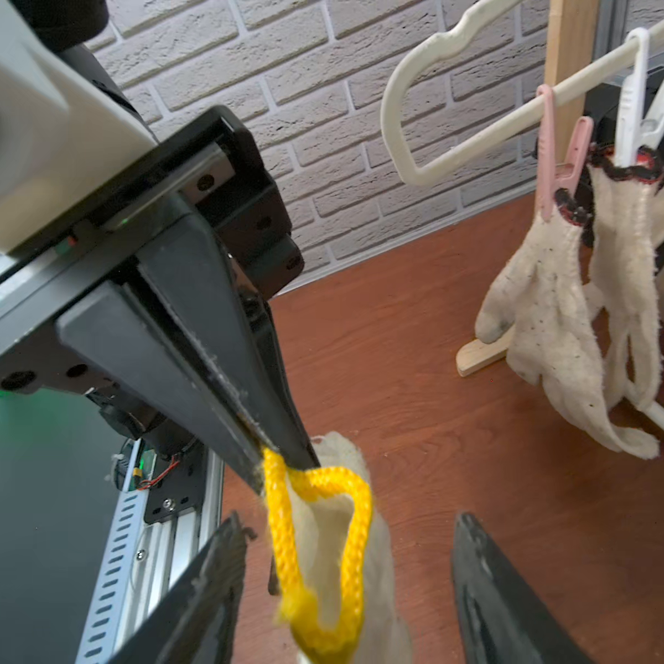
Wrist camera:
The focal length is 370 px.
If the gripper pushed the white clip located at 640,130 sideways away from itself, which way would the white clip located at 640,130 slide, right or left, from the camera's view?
right
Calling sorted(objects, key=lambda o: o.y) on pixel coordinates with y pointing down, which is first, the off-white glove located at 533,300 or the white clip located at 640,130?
the white clip
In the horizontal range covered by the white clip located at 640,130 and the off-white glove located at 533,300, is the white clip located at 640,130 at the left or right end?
right
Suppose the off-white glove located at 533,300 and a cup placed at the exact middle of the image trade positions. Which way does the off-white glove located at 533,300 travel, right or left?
left
